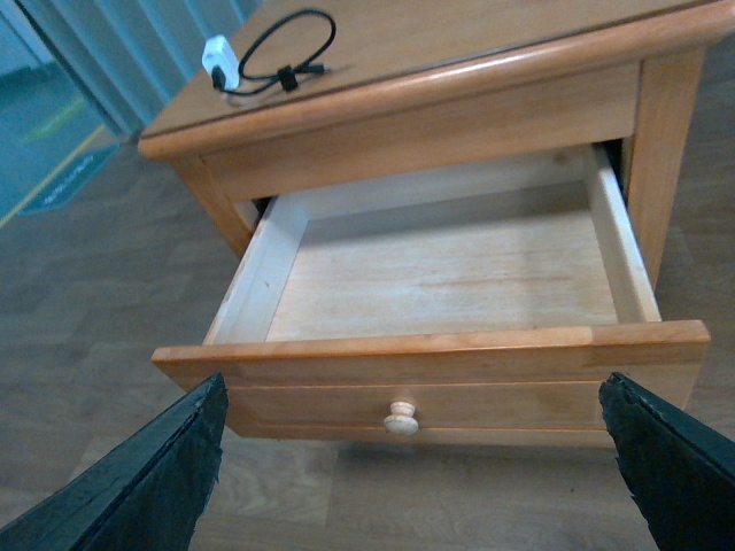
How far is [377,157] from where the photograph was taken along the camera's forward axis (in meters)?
0.401

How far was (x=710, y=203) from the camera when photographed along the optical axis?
775 millimetres

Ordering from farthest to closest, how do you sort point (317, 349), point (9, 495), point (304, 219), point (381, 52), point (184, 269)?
point (184, 269) > point (9, 495) > point (304, 219) > point (381, 52) > point (317, 349)

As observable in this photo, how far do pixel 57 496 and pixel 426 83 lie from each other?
0.336 m

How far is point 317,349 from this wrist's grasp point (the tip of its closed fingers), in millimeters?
211

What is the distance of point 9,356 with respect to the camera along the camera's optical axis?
112.9cm

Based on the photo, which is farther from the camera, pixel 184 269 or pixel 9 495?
pixel 184 269

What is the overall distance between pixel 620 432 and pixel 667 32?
0.304 m

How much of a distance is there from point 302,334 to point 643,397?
0.396 m

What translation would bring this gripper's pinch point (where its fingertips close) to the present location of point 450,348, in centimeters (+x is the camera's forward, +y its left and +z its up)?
(17.4, -4.2, -1.8)

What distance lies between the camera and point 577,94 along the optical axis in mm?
332

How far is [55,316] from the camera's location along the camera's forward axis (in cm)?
118.5

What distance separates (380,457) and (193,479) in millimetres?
621

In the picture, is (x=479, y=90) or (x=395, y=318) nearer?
(x=479, y=90)

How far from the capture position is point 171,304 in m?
1.060

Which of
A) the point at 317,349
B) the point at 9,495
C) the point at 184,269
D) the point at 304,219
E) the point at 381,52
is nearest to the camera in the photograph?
the point at 317,349

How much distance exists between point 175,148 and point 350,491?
1.646ft

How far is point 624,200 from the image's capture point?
1.312ft

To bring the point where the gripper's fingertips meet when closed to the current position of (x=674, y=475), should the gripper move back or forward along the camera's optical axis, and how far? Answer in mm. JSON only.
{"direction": "back", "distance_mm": 22}

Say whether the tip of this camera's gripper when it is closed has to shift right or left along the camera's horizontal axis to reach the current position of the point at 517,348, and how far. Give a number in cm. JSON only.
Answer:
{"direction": "right", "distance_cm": 7.7}

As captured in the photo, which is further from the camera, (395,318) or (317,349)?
(395,318)

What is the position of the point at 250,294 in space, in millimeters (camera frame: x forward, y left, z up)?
(453, 116, -13)

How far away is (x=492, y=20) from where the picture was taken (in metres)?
0.360

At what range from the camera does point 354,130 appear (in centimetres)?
38.3

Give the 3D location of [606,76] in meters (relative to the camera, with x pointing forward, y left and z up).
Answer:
(0.319, -0.168, 0.145)

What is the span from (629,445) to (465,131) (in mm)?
320

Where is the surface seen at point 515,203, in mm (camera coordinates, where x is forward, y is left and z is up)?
(493, -158, 84)
